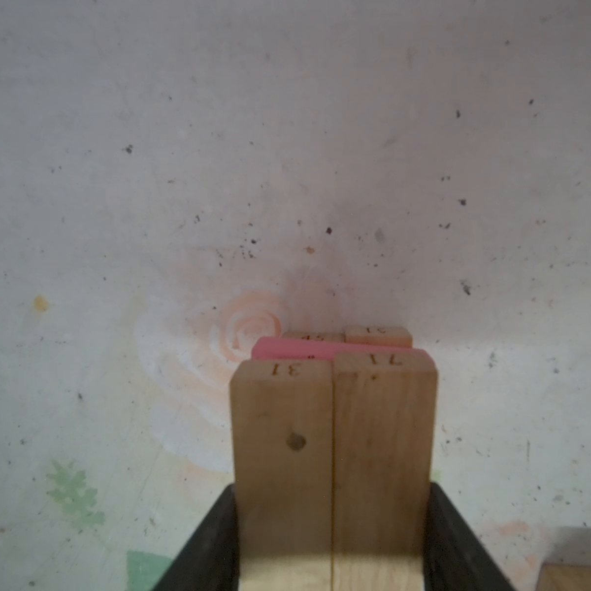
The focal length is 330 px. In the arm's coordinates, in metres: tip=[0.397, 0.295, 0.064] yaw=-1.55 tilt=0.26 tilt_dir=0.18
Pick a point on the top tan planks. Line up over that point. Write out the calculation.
Top tan planks: at (332, 435)
Spot straight below the gripper: (328, 503)
Error right in the image ≈ 0.002 m
Error up in the image ≈ 0.026 m
Image right, in the arm's axes = (cos(yaw), sin(yaw)) = (cos(-1.55), sin(-1.55)) = (0.021, -1.000)
Image up, in the arm's axes = (-sin(yaw), cos(yaw)) = (1.000, 0.021)
Move = error right × image right + error up × image up = 0.002 × (0.021, -1.000) + 0.026 × (1.000, 0.021) = (0.026, -0.001) m
New position = tip + move = (0.397, 0.295) + (0.026, -0.001) = (0.423, 0.294) m
Length of the move = √(0.026² + (-0.001)²) = 0.026 m
Already lined up (within 0.02 m)? 0.026 ≥ 0.02, so no
